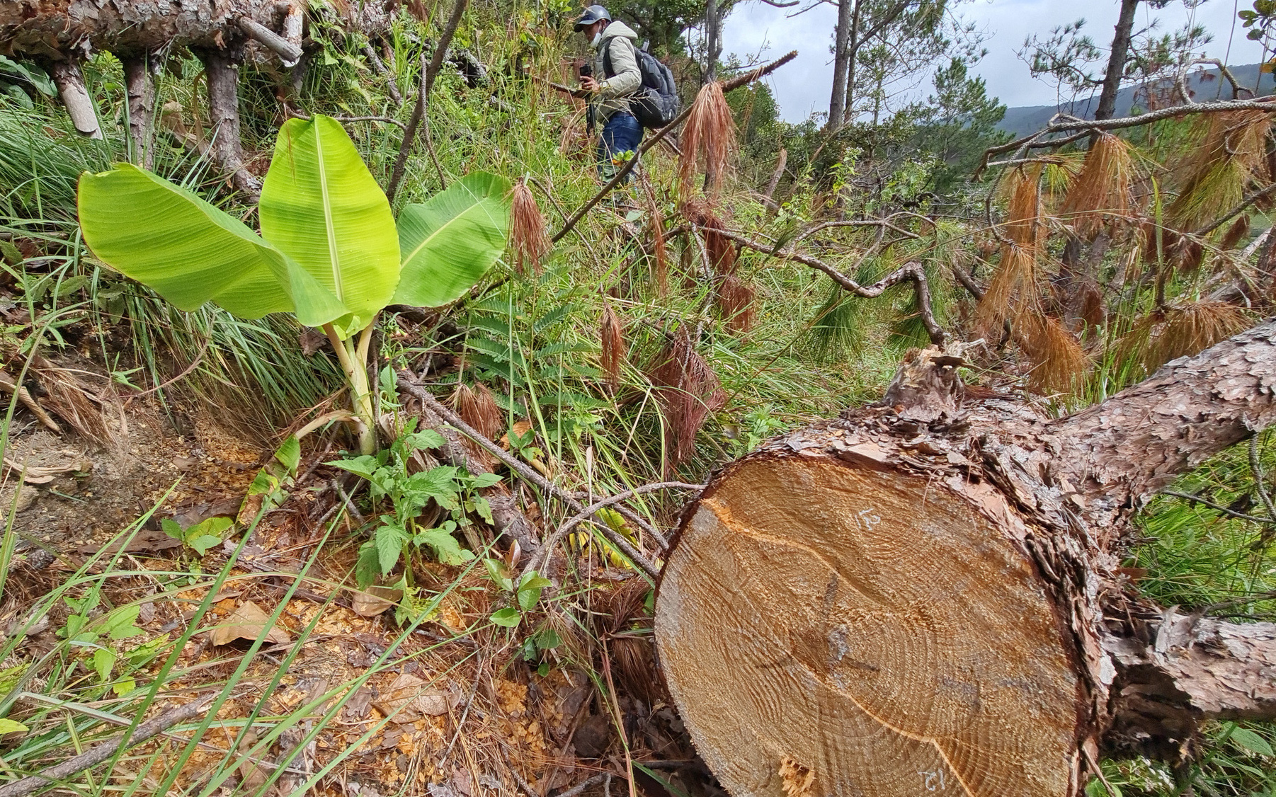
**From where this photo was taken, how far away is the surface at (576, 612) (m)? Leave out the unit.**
1.29

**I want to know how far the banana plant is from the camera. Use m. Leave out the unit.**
1.29

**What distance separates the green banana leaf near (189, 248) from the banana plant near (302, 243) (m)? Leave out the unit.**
0.22

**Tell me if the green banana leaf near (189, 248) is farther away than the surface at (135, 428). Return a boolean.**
false

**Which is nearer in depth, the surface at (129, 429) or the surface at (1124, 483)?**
surface at (1124, 483)

